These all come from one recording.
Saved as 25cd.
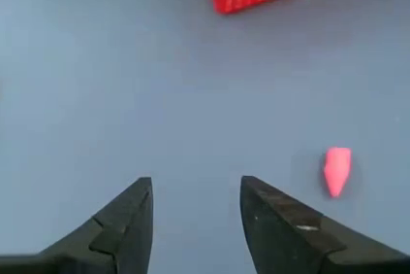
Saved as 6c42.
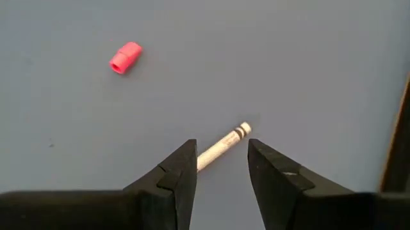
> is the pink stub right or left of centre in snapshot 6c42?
left
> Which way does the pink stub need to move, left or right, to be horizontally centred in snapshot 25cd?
left
